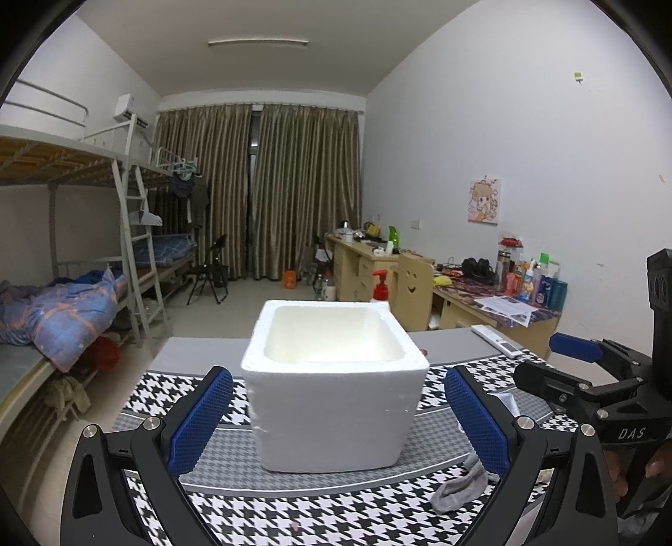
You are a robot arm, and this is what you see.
- Where along the depth axis is pixel x=293, y=456, counting from the camera, in meters? Digits only.
= 0.24
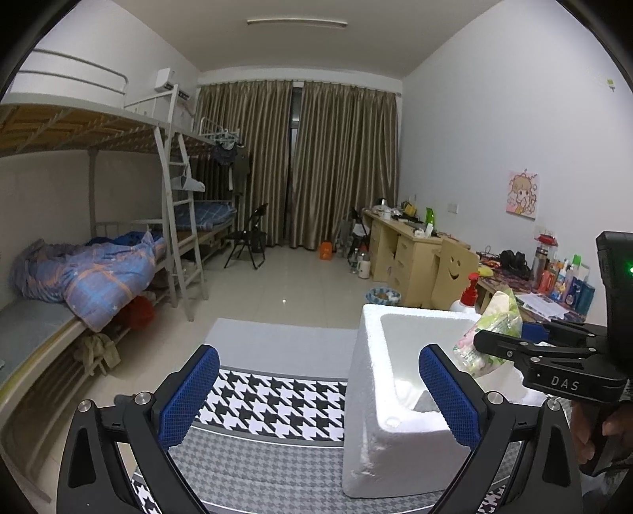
- Where along the depth axis is pixel x=408, y=82, counting from the camera, in meters? Digits only.
= 2.76
